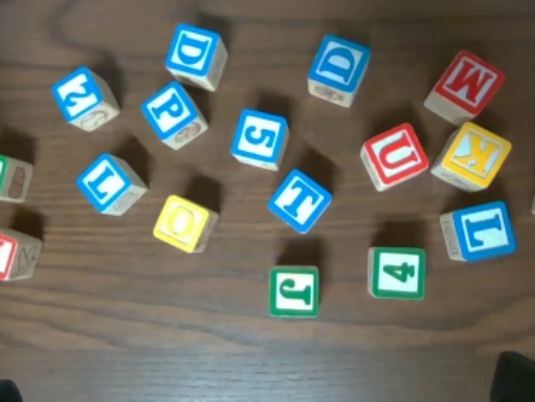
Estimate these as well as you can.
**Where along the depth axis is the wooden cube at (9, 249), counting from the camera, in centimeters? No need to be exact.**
about 32 cm

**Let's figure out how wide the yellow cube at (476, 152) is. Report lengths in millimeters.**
about 33 mm

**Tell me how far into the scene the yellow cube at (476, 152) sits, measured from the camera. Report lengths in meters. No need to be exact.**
about 0.27 m

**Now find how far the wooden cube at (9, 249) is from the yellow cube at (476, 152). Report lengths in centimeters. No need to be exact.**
about 31 cm

